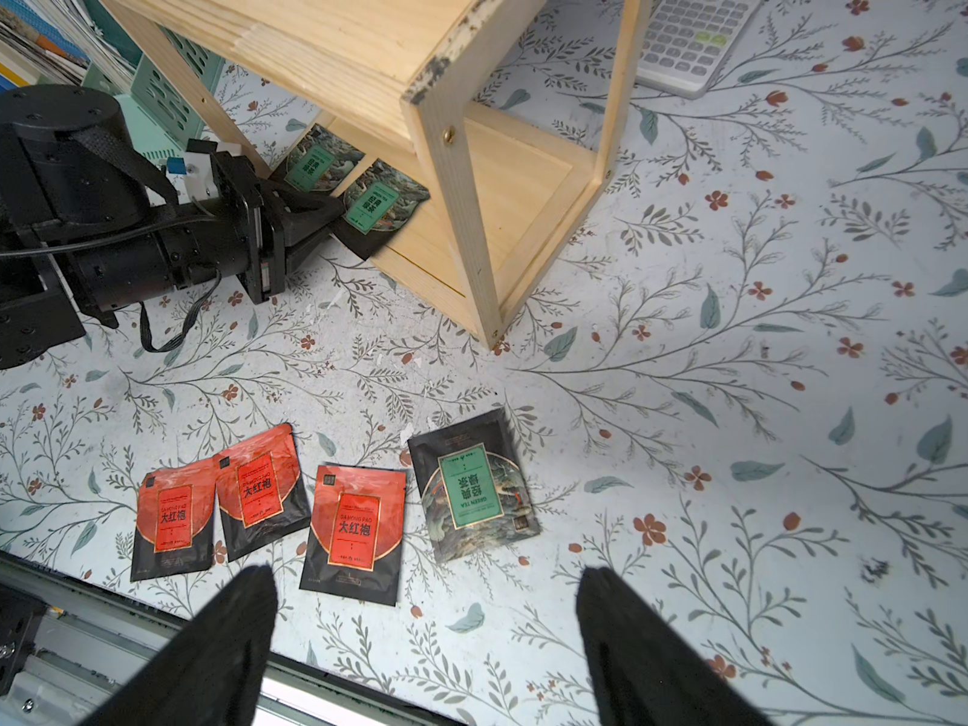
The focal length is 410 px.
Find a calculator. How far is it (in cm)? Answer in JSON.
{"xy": [691, 34], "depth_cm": 37.1}
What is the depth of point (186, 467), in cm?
37.9
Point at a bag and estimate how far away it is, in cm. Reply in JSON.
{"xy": [357, 518], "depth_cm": 32.4}
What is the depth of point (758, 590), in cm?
25.2
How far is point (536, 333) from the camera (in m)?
0.338
